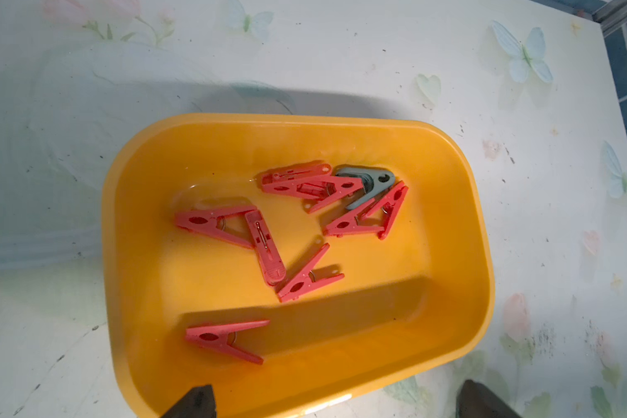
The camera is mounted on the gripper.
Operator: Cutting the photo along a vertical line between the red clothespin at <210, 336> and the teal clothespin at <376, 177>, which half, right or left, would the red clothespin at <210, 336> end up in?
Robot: left
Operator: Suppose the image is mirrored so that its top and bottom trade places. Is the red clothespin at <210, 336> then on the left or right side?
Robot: left
